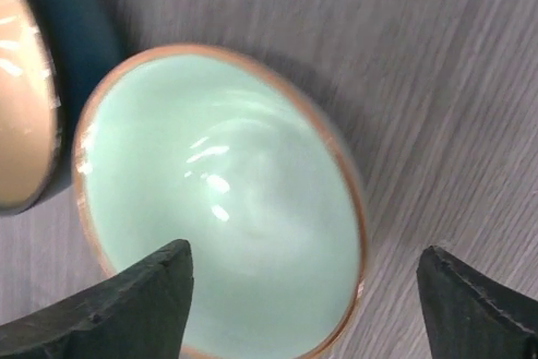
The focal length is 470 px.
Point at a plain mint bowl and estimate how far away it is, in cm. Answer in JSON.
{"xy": [212, 160], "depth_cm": 19.9}
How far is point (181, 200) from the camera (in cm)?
19.9
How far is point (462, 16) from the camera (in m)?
0.166
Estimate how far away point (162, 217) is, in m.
0.195
